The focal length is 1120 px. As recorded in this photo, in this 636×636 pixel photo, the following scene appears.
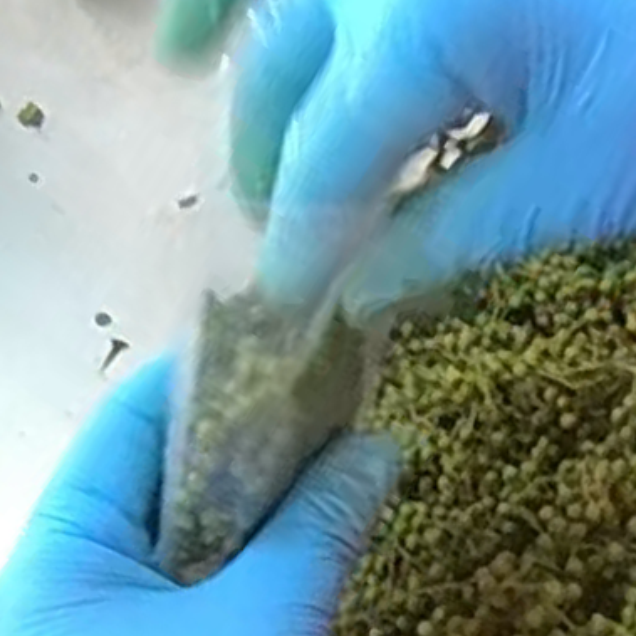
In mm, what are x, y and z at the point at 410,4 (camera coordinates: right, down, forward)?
(14, -48, 174)

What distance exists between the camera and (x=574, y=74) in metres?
0.176

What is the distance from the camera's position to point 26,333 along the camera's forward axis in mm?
434

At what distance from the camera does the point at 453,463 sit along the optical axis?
1.141 ft

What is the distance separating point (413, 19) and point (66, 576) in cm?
12.8

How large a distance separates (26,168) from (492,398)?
237 millimetres

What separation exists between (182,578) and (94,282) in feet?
0.703

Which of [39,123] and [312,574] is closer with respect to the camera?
[312,574]

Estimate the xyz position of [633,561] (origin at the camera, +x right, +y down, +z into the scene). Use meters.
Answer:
(0.084, 0.065, 0.292)

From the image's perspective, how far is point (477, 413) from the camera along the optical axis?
35.7 cm

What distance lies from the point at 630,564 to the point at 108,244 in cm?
24.7

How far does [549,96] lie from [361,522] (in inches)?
4.42

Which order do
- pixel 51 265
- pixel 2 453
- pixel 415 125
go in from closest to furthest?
pixel 415 125
pixel 2 453
pixel 51 265

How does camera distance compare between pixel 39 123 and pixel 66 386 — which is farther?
pixel 39 123

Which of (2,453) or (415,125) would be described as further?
(2,453)

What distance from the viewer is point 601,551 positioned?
0.294 meters

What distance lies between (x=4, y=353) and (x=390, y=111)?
281mm

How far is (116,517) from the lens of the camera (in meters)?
0.238

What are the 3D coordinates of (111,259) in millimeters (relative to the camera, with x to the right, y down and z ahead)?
(-80, -22, 445)

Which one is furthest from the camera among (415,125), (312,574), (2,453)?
(2,453)

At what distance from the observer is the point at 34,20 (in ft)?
1.779

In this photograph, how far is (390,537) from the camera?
1.169ft

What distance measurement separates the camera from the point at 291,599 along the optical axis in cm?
23.3
